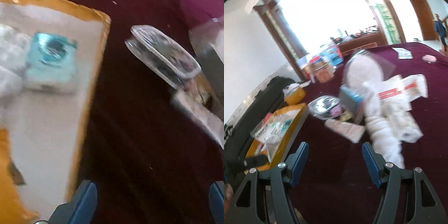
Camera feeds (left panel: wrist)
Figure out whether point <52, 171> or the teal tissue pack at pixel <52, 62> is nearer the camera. Point <52, 171>.
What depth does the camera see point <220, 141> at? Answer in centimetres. 24.1 cm.
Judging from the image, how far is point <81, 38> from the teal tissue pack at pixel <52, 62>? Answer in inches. 2.7 in.
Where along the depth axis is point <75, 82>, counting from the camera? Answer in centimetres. 21.8 cm.
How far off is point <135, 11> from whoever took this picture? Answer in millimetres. 364 mm.
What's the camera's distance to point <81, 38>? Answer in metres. 0.262 m.
